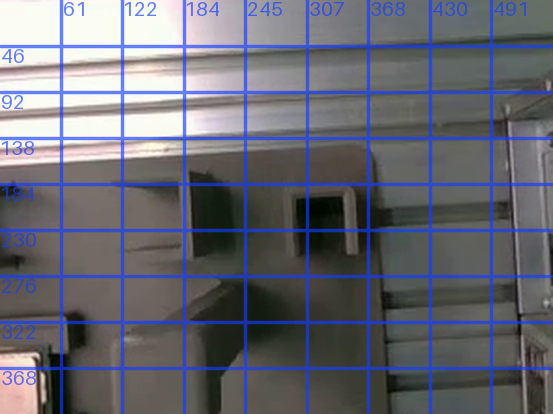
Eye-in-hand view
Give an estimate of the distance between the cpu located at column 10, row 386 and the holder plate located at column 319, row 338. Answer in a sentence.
My estimate is 0.143 metres.
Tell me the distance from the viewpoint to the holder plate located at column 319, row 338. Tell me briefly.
0.354 metres, roughly.
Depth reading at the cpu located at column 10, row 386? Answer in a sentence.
It's 0.355 metres away.
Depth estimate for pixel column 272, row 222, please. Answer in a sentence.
I'd estimate 0.356 metres.
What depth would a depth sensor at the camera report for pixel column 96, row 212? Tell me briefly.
Estimated at 0.364 metres.
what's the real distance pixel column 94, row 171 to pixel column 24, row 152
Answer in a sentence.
That's roughly 0.038 metres.
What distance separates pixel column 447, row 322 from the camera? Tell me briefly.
Close to 0.352 metres.
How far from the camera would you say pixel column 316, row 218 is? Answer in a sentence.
That's 0.342 metres.
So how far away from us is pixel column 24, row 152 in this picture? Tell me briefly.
0.375 metres, roughly.
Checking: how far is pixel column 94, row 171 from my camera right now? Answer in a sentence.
I'd estimate 0.364 metres.
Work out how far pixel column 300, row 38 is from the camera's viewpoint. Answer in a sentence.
That's 0.359 metres.
